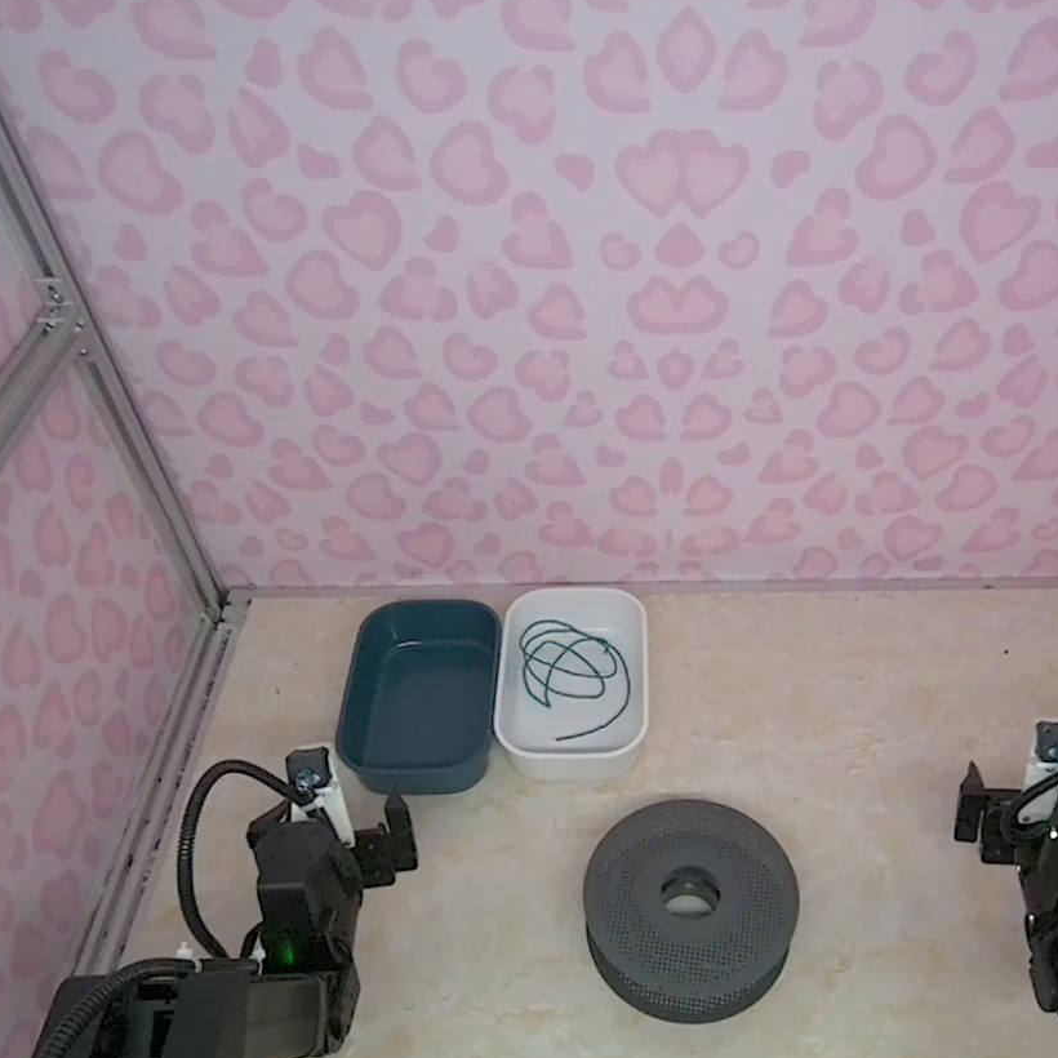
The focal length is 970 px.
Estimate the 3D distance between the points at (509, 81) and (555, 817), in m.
0.690
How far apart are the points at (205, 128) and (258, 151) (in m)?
0.045
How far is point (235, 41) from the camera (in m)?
0.808
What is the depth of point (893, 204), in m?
0.911
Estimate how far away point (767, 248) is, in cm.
94.4
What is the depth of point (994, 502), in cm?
117.4
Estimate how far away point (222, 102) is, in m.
0.838
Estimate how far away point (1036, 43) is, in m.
0.810
